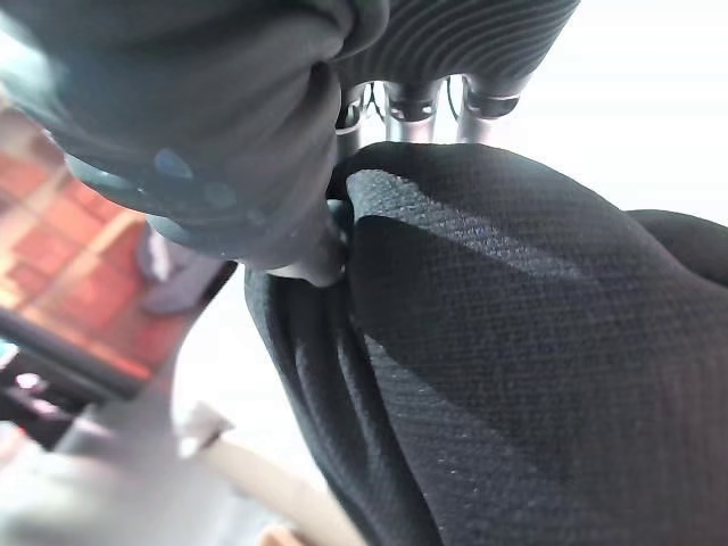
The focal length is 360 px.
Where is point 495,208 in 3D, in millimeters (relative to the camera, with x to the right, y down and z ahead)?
(31, -17, 76)

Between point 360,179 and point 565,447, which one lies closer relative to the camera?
point 565,447

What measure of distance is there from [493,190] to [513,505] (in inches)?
2.52

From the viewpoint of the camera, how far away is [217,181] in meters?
0.059

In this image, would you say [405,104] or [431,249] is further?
[405,104]

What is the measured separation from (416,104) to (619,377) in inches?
3.62

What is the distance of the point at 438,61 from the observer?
0.314 feet

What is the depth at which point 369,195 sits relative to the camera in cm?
9.1

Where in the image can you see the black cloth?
(501,341)

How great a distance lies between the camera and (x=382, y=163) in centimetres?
9.4

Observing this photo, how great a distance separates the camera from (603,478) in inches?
2.58

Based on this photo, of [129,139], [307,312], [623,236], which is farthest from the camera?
[307,312]

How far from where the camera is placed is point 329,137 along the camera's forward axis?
0.242ft

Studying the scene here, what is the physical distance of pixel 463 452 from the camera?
72mm

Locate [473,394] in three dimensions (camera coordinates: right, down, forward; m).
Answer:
(0.024, 0.020, 0.069)

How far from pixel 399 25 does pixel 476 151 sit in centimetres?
3.5

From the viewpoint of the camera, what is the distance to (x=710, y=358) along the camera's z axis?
6.3 cm
